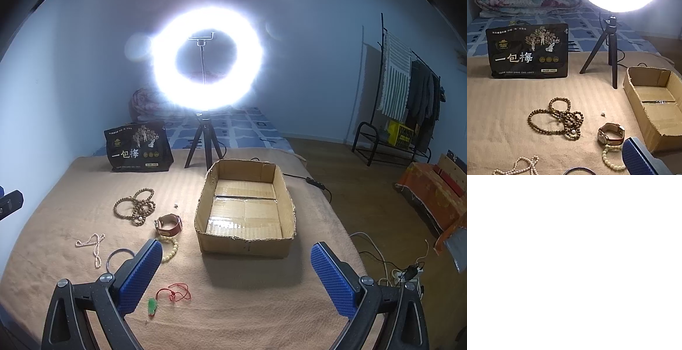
- Which is closest to the camera between the point at [480, 84] and the brown-strap watch near [610, 134]?
= brown-strap watch near [610, 134]
- Of the black printed bag near [528, 55] and the tan blanket near [479, 110], which one is farther from the camera?
= black printed bag
- i need the depth for the point at [643, 96]
Give it in inches.
= 20.7
- Looking at this photo, what's the depth of the point at [517, 84], in inches?
= 21.0
- Give me the depth of the point at [648, 14]. Give it in inches.
= 73.8
- depth of the point at [641, 137]
Give it in inches.
= 16.2
